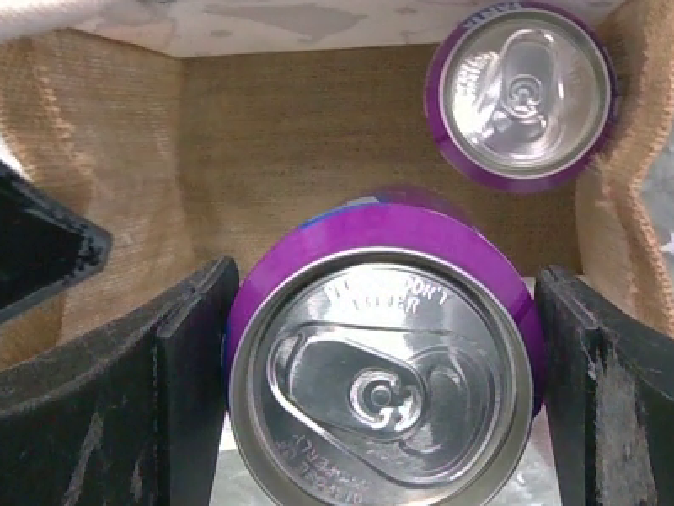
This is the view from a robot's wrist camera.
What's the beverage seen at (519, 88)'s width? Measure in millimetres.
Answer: about 61 millimetres
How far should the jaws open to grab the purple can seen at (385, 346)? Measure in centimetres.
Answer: about 6.2 centimetres
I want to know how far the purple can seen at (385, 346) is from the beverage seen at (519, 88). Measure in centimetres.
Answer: about 11.7 centimetres
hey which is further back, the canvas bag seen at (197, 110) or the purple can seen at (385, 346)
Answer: the canvas bag
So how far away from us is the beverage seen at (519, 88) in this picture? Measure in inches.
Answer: about 8.3 inches
